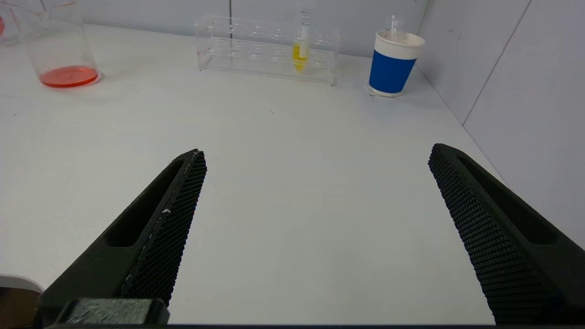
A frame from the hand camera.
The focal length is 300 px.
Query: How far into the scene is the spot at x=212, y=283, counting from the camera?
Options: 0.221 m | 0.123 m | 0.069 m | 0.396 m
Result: 0.221 m
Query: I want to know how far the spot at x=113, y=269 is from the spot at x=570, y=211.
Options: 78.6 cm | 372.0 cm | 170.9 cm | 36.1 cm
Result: 36.1 cm
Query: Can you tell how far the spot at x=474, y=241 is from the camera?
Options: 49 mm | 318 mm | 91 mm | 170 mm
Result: 91 mm
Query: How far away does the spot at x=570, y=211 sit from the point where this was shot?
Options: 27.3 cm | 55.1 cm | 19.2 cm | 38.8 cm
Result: 27.3 cm
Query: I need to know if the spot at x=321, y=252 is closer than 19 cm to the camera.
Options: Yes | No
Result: No
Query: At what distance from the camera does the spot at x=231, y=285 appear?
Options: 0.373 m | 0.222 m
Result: 0.222 m
